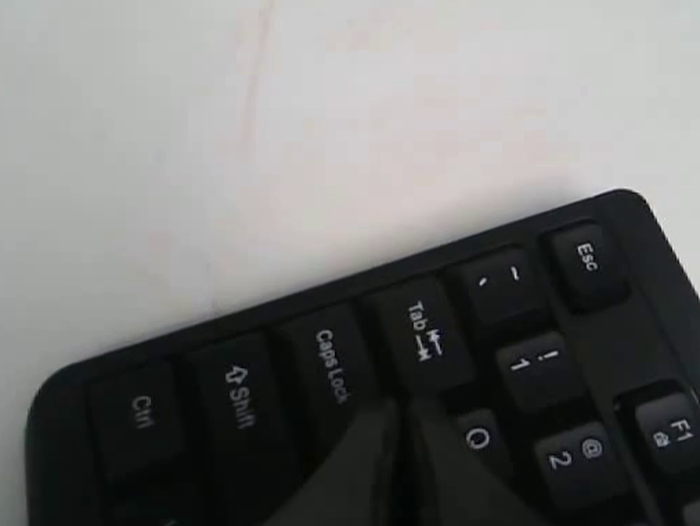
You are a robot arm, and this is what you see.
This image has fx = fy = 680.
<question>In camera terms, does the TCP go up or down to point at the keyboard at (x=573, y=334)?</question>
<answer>up</answer>
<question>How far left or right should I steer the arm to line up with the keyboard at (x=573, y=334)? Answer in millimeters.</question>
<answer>36 right</answer>
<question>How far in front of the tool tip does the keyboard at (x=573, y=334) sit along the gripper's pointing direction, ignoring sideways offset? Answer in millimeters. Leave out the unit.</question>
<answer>26</answer>
